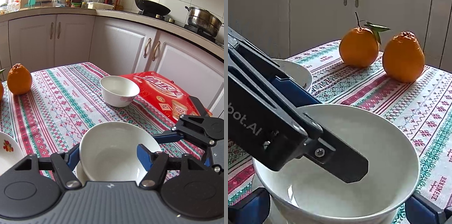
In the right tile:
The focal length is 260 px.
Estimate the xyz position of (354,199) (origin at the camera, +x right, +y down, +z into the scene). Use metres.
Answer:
(0.010, 0.059, 0.169)

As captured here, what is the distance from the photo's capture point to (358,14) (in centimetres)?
116.6

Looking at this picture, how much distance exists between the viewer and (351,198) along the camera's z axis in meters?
0.169

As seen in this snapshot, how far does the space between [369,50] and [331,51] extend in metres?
0.119

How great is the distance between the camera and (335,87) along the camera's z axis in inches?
17.48

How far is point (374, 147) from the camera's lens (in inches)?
7.09

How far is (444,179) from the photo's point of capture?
272 mm

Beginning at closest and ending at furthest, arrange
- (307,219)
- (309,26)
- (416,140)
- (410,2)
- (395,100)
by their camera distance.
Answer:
(307,219), (416,140), (395,100), (410,2), (309,26)

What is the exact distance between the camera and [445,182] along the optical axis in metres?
0.270

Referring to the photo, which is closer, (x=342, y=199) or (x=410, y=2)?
(x=342, y=199)

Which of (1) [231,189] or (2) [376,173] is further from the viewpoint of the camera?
(1) [231,189]

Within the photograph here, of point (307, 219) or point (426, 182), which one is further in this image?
point (426, 182)

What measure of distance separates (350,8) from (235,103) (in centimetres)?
119.7

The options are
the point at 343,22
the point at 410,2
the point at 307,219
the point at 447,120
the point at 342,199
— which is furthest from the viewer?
the point at 343,22

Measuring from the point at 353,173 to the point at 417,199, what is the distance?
3.7 cm

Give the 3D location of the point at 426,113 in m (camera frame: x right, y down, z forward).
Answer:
(0.135, 0.002, 0.391)

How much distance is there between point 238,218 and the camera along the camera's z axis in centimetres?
9.3

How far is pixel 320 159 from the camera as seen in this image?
12.3 cm

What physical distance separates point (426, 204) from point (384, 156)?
0.067 m

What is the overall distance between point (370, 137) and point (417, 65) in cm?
31.3

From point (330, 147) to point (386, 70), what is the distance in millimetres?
379

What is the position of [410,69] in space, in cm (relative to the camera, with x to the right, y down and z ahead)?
(12.6, -7.7, 45.4)

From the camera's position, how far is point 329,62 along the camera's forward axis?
53.8 centimetres
